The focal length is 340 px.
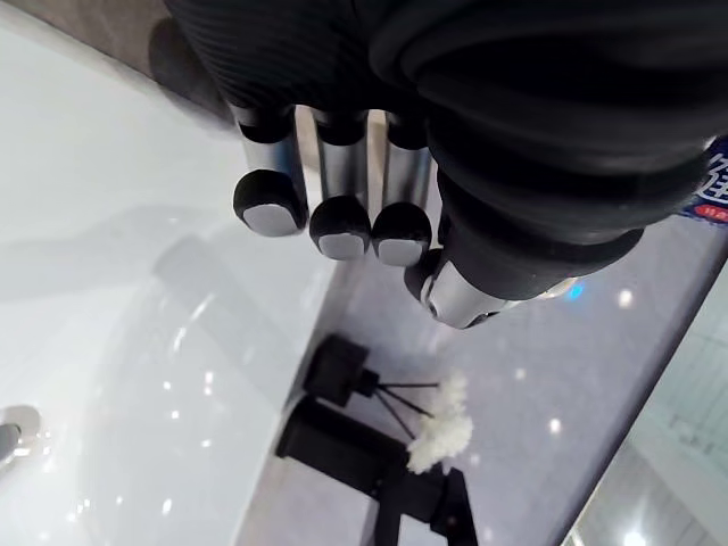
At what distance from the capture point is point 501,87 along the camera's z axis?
0.161 feet

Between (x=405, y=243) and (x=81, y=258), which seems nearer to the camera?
(x=405, y=243)

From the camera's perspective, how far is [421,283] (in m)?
0.12

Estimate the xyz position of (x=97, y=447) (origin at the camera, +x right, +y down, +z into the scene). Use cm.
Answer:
(-16.1, 9.5, 19.5)

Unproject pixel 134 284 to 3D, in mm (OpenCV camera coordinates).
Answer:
(-129, 1, 183)

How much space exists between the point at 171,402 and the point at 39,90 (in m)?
0.16

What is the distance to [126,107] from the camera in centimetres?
13.9

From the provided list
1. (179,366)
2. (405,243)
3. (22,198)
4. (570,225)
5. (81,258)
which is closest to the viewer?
(570,225)

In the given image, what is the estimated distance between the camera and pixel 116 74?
5.18 inches

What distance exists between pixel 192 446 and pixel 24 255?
0.419 ft

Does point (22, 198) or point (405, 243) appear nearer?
point (405, 243)

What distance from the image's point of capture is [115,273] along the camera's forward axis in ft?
0.59

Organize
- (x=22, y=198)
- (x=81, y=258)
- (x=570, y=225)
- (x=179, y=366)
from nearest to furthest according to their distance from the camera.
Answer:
(x=570, y=225) < (x=22, y=198) < (x=81, y=258) < (x=179, y=366)

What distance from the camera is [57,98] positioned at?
125 mm

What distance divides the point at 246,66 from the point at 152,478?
0.23m

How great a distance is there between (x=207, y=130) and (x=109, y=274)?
9.4cm

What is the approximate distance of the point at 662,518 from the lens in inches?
10.75

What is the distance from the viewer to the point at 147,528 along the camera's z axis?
20.5 cm

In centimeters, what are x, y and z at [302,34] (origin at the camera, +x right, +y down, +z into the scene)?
(-1.4, -4.7, 6.5)

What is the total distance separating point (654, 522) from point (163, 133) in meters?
0.43

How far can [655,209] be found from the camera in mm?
53

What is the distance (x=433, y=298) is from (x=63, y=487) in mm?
249

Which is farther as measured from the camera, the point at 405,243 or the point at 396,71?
the point at 405,243
